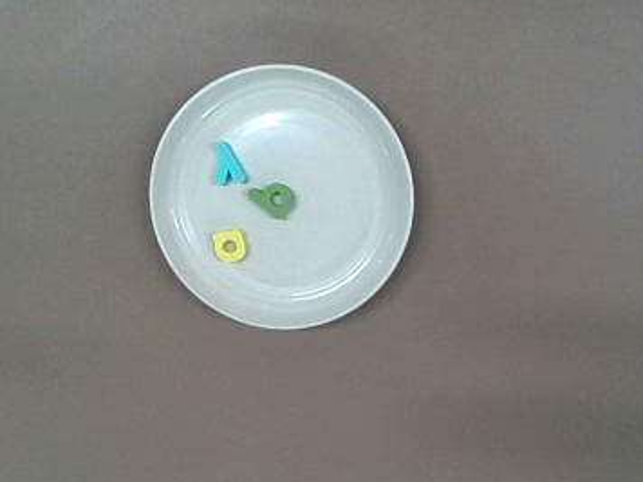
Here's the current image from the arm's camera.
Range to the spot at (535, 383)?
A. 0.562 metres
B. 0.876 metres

A. 0.562 metres

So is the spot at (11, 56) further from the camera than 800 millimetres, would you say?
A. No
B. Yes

A. No

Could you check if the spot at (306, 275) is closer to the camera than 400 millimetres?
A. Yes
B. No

B. No

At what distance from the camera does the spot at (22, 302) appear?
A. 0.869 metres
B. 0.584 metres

B. 0.584 metres

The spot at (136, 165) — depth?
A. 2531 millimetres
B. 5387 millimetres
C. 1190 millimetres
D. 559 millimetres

D. 559 millimetres

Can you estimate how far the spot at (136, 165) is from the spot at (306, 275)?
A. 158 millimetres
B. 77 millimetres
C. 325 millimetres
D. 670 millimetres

A. 158 millimetres

